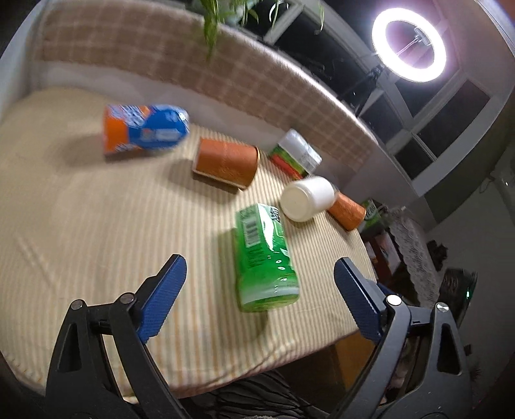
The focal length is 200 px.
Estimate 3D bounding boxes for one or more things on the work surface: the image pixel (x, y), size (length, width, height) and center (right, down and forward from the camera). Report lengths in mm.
- green bottle: [266, 280], [119, 48, 66], [-2, 58, 226] mm

